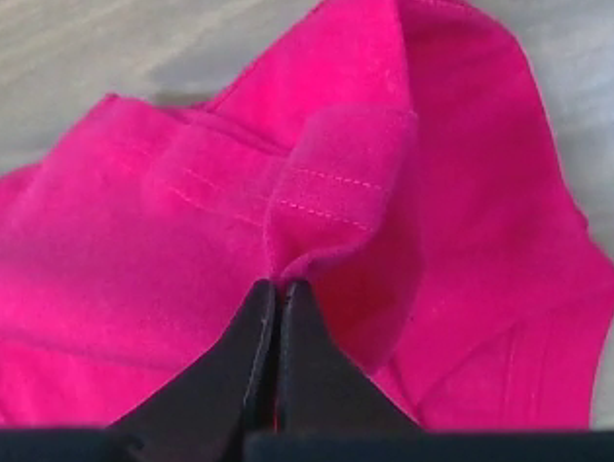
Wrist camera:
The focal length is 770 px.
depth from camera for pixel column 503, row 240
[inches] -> 8.8 inches
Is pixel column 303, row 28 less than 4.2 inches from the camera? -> no
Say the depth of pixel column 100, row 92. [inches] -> 11.4 inches
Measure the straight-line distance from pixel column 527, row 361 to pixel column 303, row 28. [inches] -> 4.7 inches
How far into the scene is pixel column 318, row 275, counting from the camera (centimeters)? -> 15.0 centimeters
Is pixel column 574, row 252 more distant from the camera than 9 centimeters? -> yes
